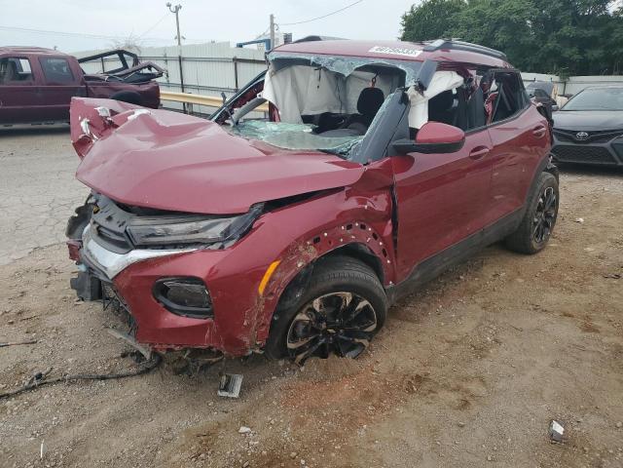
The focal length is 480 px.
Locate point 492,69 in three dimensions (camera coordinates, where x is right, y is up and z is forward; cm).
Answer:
(142, 129, 378)

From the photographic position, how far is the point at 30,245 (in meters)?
4.60

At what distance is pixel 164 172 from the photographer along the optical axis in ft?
7.43

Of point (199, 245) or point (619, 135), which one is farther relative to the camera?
point (619, 135)

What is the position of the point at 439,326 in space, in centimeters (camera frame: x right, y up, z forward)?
(89, -64, 333)

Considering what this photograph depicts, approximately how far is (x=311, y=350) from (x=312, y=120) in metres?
2.04

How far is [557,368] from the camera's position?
9.41 feet

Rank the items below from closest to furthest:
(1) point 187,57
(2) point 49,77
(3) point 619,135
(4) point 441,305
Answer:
(4) point 441,305, (3) point 619,135, (2) point 49,77, (1) point 187,57

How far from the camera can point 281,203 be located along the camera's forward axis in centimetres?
231

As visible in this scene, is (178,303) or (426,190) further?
(426,190)

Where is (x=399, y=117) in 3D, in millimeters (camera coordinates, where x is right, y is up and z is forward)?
(519, 686, 2834)

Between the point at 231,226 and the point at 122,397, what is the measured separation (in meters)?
1.18

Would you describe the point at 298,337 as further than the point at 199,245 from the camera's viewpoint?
Yes

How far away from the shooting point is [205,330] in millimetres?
2193

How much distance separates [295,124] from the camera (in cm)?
354

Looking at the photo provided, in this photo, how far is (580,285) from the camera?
400cm

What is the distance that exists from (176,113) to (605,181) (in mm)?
7055

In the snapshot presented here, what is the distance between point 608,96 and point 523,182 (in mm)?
6253

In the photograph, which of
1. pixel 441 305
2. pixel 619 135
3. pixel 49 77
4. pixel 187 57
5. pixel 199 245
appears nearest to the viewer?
pixel 199 245

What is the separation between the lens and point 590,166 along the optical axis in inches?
343

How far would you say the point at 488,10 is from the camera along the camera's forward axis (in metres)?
31.5

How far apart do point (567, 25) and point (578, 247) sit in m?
29.9

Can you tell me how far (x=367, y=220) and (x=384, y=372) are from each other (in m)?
0.90
